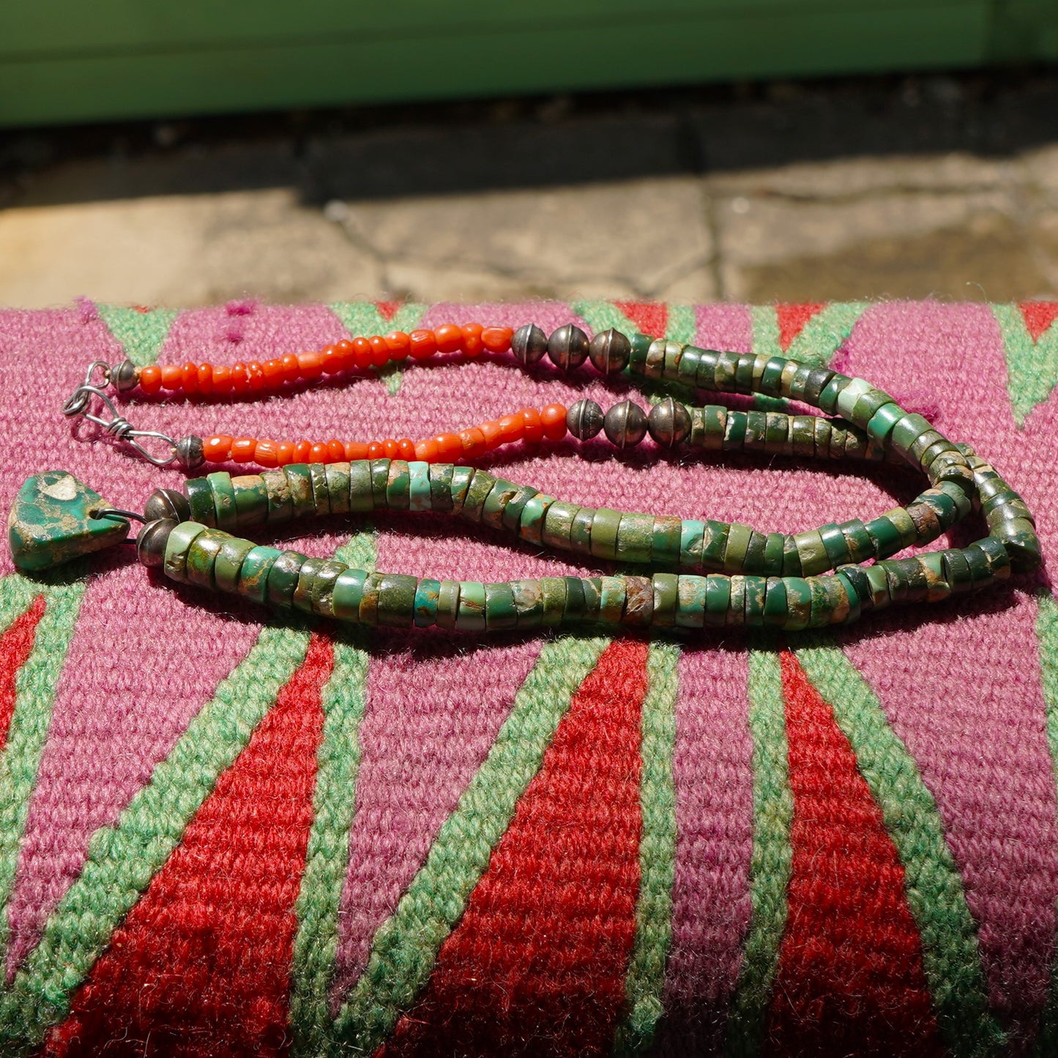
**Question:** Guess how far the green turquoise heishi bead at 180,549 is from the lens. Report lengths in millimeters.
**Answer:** Somewhere near 282 mm.

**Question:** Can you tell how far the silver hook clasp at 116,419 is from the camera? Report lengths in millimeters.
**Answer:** I'd estimate 306 mm.

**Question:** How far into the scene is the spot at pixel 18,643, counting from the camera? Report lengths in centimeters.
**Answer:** Somewhere near 28.3 cm.

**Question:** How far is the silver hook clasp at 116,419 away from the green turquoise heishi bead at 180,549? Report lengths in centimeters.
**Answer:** That's roughly 3.7 cm.

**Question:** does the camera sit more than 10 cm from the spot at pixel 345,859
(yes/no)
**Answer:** Yes.

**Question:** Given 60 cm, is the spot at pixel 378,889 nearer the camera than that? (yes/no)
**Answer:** Yes.

